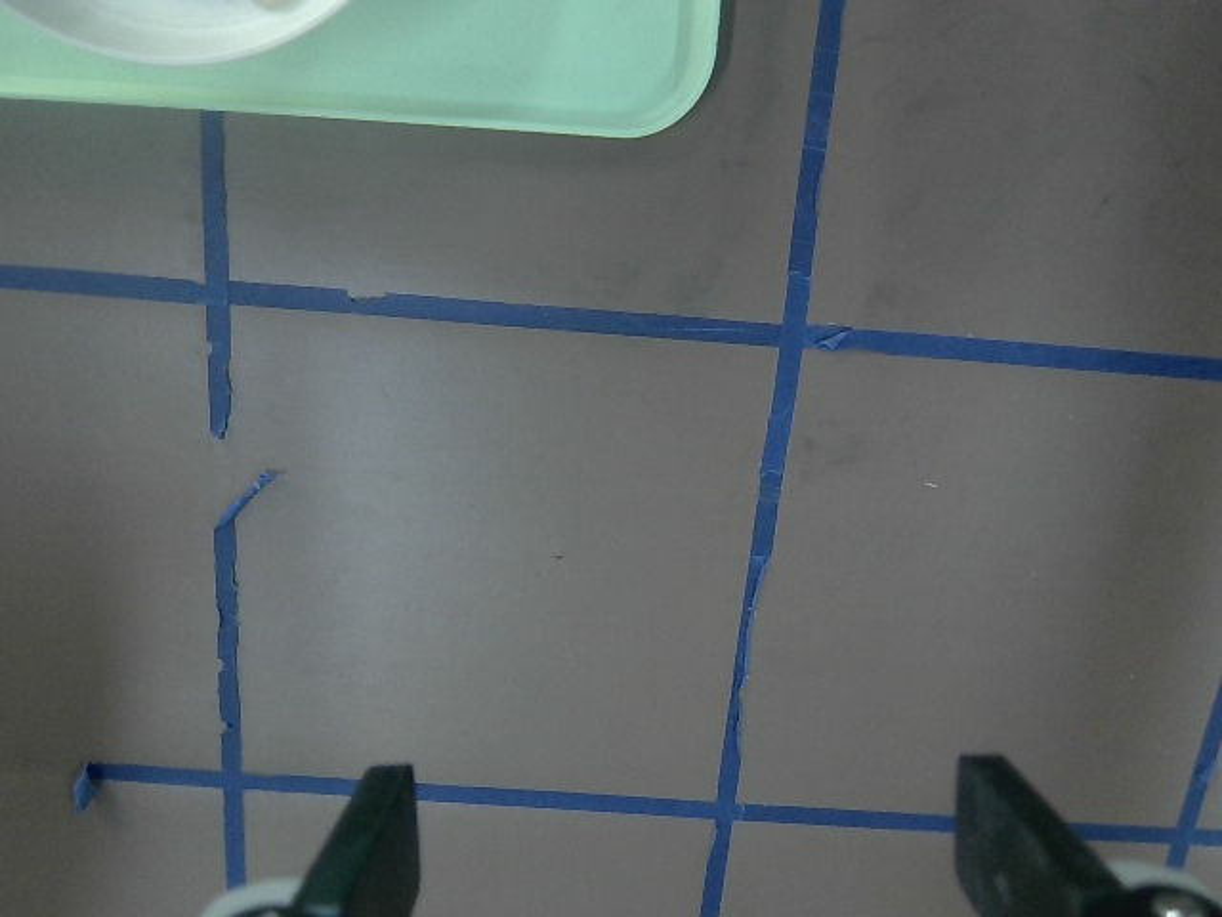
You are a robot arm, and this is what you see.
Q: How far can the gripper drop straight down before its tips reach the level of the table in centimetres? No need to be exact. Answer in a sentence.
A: The tips are 24 centimetres up.
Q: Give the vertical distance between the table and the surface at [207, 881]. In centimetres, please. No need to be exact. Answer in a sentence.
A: Its height is 0 centimetres.
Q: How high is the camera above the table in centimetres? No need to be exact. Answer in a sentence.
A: It's 38 centimetres up.
